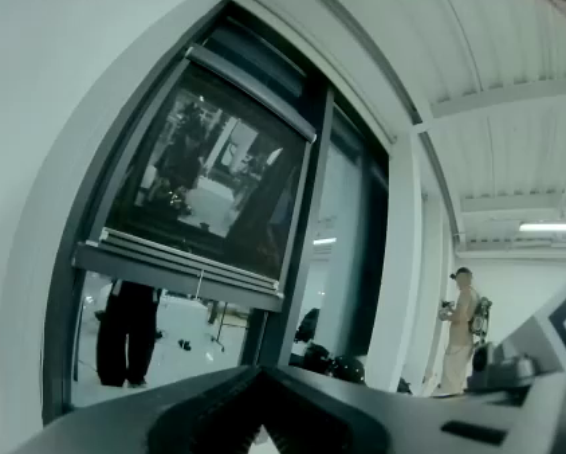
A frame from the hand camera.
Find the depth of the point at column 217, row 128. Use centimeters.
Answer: 73.7 cm from the camera.
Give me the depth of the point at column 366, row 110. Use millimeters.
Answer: Roughly 1486 mm from the viewpoint.
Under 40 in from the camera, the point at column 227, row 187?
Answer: yes
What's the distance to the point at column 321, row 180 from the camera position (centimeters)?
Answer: That's 100.2 cm.
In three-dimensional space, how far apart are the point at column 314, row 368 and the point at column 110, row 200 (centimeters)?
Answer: 133.8 cm or so.
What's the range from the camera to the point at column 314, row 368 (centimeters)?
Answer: Estimated at 107.5 cm.
